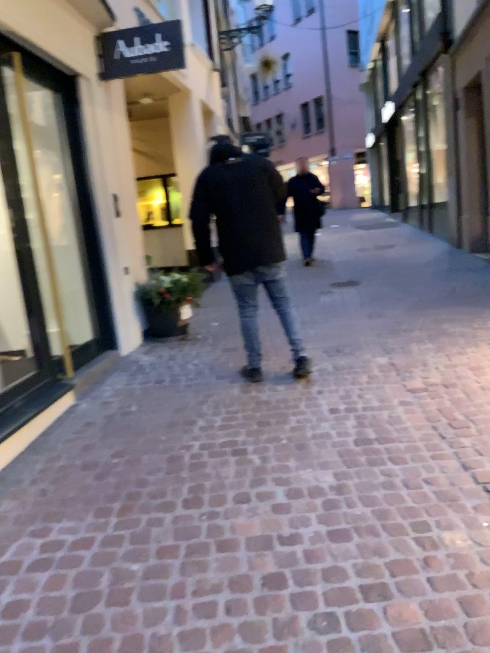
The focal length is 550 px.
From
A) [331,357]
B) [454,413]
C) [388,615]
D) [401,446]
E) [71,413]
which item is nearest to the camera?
[388,615]

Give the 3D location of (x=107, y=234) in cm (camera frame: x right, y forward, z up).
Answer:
(-116, 465, 72)

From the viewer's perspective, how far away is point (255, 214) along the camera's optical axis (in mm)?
3502

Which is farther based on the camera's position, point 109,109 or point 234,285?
point 109,109

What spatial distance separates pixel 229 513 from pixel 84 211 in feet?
10.2

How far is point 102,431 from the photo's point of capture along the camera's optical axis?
3.15 metres

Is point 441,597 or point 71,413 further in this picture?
point 71,413

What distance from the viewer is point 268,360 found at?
168 inches

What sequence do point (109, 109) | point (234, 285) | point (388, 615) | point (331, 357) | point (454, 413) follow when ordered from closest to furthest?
1. point (388, 615)
2. point (454, 413)
3. point (234, 285)
4. point (331, 357)
5. point (109, 109)

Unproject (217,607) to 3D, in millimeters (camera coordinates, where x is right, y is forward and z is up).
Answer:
(-86, 1745, -916)

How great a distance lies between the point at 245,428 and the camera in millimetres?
3055

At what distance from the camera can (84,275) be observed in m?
4.62

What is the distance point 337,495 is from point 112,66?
393cm

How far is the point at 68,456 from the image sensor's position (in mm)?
2854

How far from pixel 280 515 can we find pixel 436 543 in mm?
595

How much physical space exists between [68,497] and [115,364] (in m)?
1.99

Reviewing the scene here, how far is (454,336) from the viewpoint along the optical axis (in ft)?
14.3

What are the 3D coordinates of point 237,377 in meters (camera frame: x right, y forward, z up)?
(-0.05, 3.93, -0.42)

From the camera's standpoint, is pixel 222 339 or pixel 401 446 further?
pixel 222 339

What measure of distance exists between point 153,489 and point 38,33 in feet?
9.99

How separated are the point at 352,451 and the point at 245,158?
1974 millimetres

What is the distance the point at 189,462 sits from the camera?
8.89ft

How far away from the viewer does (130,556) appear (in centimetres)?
202
